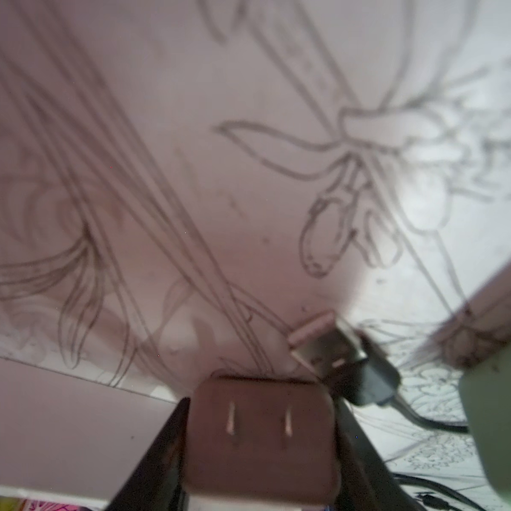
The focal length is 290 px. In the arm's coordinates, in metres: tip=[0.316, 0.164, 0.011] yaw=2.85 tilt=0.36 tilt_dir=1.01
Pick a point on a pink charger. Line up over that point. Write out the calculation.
Pink charger: at (257, 437)
Where the gripper would land: (262, 394)
Error right in the picture: about 0.000 m
Error up in the picture: about 0.018 m (measured parallel to the ground, though from here the point appears below the landing spot)
Picture right, in the arm's axes = (cos(yaw), sin(yaw)) = (cos(2.85), sin(2.85)) = (-0.958, 0.287)
Picture up, in the arm's axes = (-sin(yaw), cos(yaw)) = (-0.287, -0.958)
Move = error right * picture right + error up * picture up = 0.000 * (-0.958, 0.287) + 0.018 * (-0.287, -0.958) = (-0.005, -0.017) m
Goal = tip + move = (0.316, 0.164) + (-0.005, -0.017) = (0.311, 0.147) m
Distance to move = sqrt((-0.005)^2 + (-0.017)^2) = 0.018 m
Lined up already (within 0.02 m)? 0.018 < 0.02, so yes
